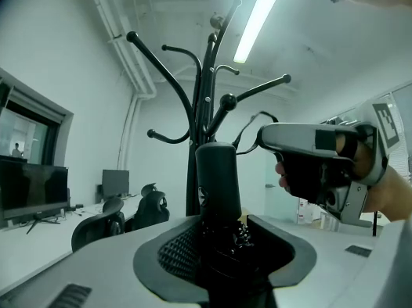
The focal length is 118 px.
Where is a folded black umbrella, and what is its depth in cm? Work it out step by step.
Position in the image: (218, 194)
Edges: (214, 142), (221, 222)
Size in the image = sqrt((221 - 214)**2 + (222 - 142)**2) = 80 px
True size ~ 6.3 cm
Distance = focal length * true size / size in the image = 118 * 6.3 / 80 = 9.3 cm
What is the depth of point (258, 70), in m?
2.45
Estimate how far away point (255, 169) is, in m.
2.68
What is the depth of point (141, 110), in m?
2.20
